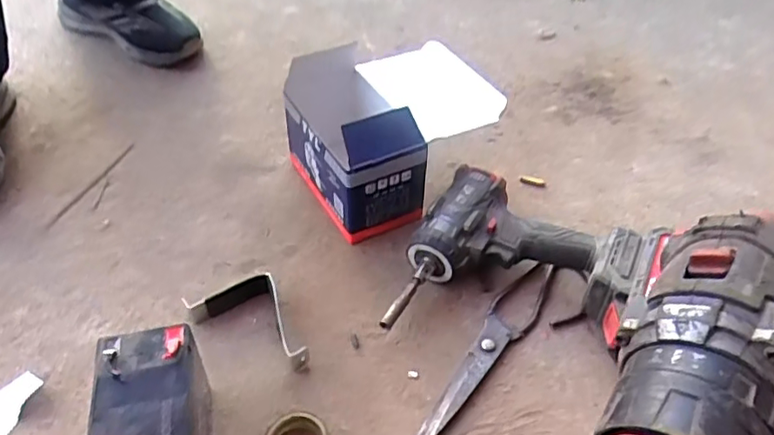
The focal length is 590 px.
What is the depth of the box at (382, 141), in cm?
64.0
